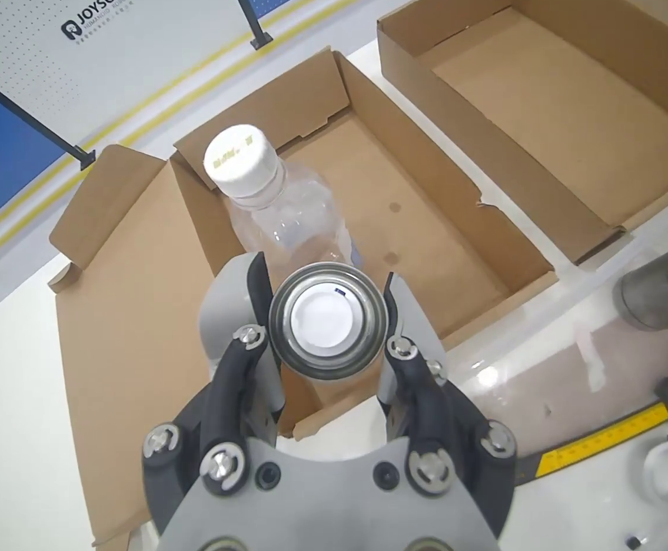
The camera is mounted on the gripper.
> How far does the spot at (x=152, y=178) lie from the point of view of this shot (cm)? Digits only.
31.0
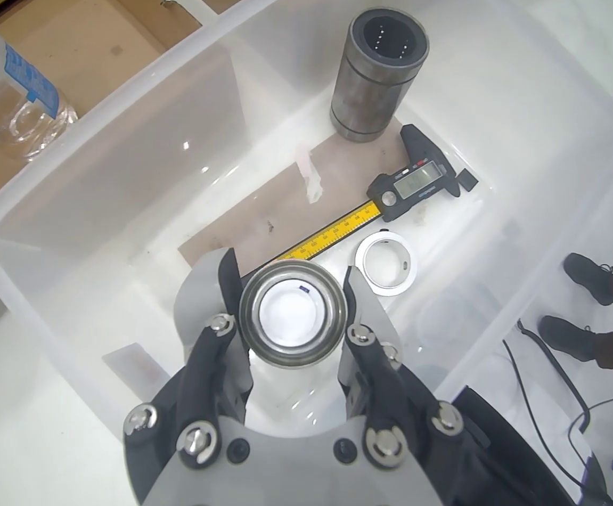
> How far does the digital caliper near (x=408, y=183) lie from the point of view of this shot (cm)? Digits only.
20.3
